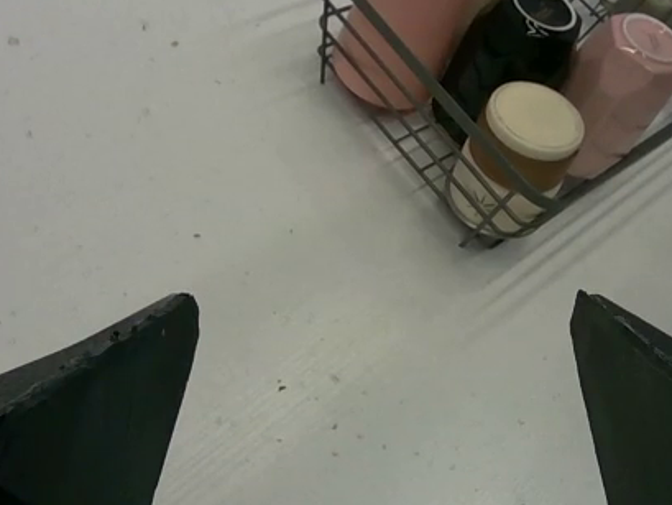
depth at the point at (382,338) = 41.9 cm
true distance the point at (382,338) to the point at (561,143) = 16.8 cm
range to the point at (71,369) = 10.6 cm
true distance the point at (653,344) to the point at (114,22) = 48.3 cm
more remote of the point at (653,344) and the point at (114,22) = the point at (114,22)
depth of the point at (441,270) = 45.2 cm
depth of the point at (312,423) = 38.4 cm
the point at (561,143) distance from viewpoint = 38.0 cm
